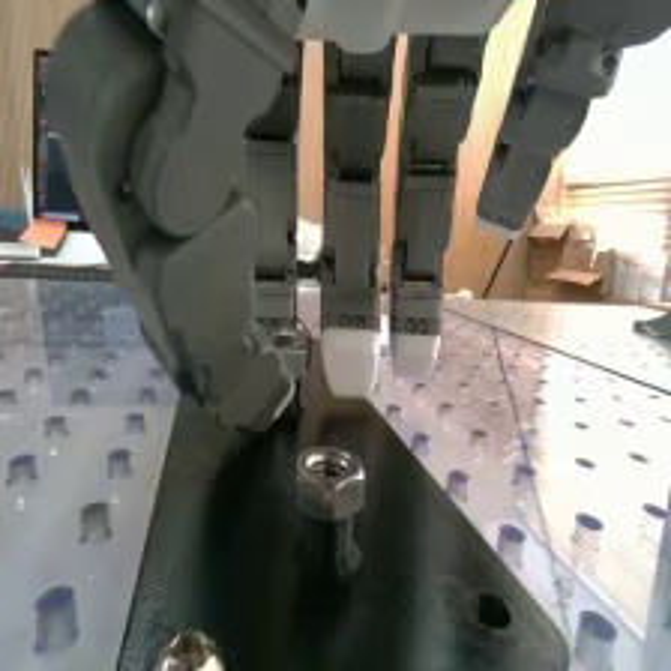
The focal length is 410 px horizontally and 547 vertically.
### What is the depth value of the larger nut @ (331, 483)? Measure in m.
About 0.073 meters.

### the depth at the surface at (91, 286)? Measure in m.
About 0.411 meters.

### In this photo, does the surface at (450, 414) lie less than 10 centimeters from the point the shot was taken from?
No.

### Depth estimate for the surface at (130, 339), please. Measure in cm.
About 23.9 centimeters.

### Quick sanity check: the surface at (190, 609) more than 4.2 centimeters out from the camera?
Yes.

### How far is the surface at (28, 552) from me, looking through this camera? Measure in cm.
About 8.6 centimeters.

